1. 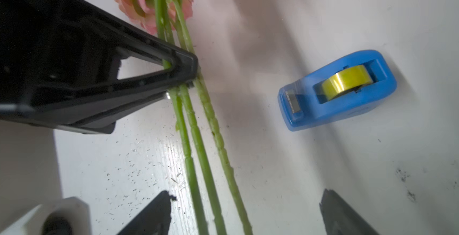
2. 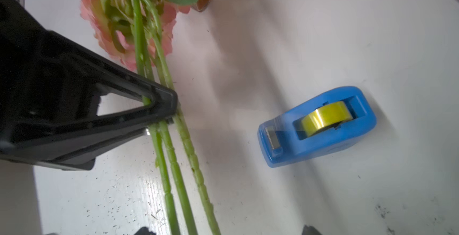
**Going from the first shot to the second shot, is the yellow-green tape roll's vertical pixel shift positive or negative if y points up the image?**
negative

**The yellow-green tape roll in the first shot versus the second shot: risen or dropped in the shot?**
risen

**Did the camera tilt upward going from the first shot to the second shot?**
yes

